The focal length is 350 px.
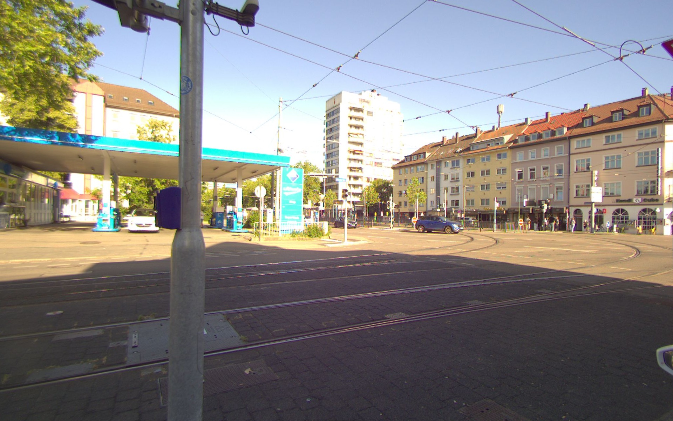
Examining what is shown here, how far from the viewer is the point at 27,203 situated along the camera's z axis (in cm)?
2682

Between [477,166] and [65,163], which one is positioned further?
[477,166]

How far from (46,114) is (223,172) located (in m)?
32.8

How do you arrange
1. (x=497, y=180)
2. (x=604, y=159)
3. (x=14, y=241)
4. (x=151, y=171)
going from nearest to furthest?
(x=14, y=241) → (x=151, y=171) → (x=604, y=159) → (x=497, y=180)

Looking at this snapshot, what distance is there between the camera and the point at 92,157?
23.4 meters

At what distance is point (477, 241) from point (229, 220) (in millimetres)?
17757

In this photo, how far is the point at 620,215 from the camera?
48876mm

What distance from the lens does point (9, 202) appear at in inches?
792

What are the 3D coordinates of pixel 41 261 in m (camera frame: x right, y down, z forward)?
(-8.55, 1.33, 9.93)

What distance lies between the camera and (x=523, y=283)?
703 centimetres

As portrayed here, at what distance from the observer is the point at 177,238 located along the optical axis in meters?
16.9

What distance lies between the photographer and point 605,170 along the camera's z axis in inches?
1984

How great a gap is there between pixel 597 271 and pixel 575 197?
5446 centimetres

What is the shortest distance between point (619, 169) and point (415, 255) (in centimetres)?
5333

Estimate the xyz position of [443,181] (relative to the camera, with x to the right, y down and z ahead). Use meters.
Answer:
(23.35, -6.72, 76.84)

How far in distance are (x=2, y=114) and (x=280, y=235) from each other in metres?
53.8

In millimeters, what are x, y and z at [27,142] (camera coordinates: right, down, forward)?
(-16530, -3607, 18319)

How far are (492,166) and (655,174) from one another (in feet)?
80.5

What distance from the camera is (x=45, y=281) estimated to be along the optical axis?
6.43 m

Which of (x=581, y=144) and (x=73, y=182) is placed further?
(x=581, y=144)

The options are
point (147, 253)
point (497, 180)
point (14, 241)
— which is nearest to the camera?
point (147, 253)

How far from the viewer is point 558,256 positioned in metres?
11.7

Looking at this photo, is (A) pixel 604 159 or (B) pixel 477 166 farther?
(B) pixel 477 166
